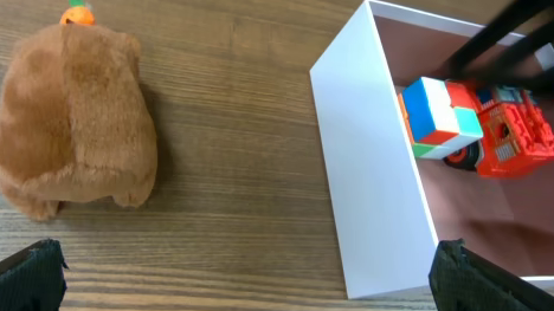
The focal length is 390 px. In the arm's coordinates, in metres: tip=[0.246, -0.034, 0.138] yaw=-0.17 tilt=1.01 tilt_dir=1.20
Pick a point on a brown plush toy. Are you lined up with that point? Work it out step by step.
Brown plush toy: at (76, 135)
Going straight down, the gripper lands at: (164, 305)
Offset right in the image: about -0.057 m
Offset up in the image: about 0.063 m
Image right, in the arm's axes = (cos(yaw), sin(yaw)) = (cos(-0.17), sin(-0.17)) = (0.986, -0.169)
Image up, in the arm's axes = (-sin(yaw), cos(yaw)) = (0.169, 0.986)
Move = offset right * image right + offset up * image up = -0.057 * (0.986, -0.169) + 0.063 * (0.169, 0.986) = (-0.046, 0.072) m
Target = tip + move = (0.246, -0.034) + (-0.046, 0.072) = (0.200, 0.038) m
Length of the move = sqrt((-0.046)^2 + 0.072^2) = 0.085 m
Lined up (within 0.02 m)? 0.085 >= 0.02, so no
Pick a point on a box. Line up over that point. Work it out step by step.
Box: at (539, 222)
Going straight down, the gripper lands at: (164, 305)
Offset right in the image: about 0.290 m
Offset up in the image: about 0.069 m
Image right, in the arm's axes = (cos(yaw), sin(yaw)) = (cos(-0.17), sin(-0.17)) = (0.986, -0.169)
Image up, in the arm's axes = (-sin(yaw), cos(yaw)) = (0.169, 0.986)
Move = offset right * image right + offset up * image up = 0.290 * (0.986, -0.169) + 0.069 * (0.169, 0.986) = (0.298, 0.019) m
Target = tip + move = (0.246, -0.034) + (0.298, 0.019) = (0.544, -0.015) m
Length of the move = sqrt(0.298^2 + 0.019^2) = 0.299 m
Lined up before moving (within 0.02 m)? 0.299 >= 0.02, so no
